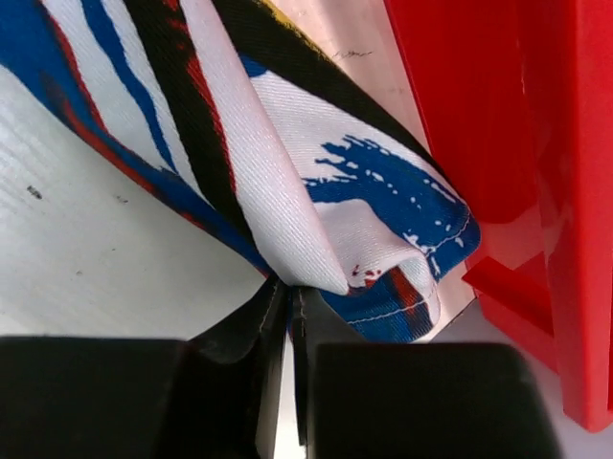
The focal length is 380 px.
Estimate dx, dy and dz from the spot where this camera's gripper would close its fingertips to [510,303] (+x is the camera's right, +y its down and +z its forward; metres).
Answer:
(0.101, 0.015, 0.023)

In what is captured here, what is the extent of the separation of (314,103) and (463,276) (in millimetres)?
126

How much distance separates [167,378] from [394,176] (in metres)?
0.124

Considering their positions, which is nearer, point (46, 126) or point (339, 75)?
point (46, 126)

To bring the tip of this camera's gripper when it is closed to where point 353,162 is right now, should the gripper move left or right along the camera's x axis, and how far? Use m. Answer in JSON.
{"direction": "right", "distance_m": 0.023}

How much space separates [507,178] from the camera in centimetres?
12.5

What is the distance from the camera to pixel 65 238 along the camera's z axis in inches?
4.37

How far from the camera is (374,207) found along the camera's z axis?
0.146 metres

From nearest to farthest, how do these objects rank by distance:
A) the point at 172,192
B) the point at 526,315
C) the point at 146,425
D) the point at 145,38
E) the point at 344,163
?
the point at 146,425 < the point at 145,38 < the point at 172,192 < the point at 344,163 < the point at 526,315

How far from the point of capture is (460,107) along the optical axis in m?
0.124

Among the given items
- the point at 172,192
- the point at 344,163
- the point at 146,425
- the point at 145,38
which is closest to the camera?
the point at 146,425

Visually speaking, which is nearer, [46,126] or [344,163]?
[46,126]

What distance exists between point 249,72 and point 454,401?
0.355 feet

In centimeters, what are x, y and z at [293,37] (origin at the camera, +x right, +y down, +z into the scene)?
(-0.4, -6.1, 11.5)

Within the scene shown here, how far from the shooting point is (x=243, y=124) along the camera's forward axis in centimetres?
10.1

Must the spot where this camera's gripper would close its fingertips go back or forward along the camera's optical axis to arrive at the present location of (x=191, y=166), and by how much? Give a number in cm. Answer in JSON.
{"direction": "back", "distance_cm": 4.3}

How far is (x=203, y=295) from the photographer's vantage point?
0.460 feet

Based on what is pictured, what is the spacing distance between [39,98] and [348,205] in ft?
0.325

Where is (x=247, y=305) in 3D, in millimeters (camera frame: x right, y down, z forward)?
(-16, 19, 102)

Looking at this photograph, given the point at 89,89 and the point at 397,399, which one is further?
the point at 89,89

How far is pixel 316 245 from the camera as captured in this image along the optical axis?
0.116 meters

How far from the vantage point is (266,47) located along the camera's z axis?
113 mm

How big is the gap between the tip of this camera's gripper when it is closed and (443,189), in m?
0.072

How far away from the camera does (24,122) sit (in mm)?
96

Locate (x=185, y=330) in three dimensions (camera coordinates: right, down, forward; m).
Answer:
(-0.046, 0.036, 0.143)

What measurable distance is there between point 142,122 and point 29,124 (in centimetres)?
2.8

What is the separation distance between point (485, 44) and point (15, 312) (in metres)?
0.155
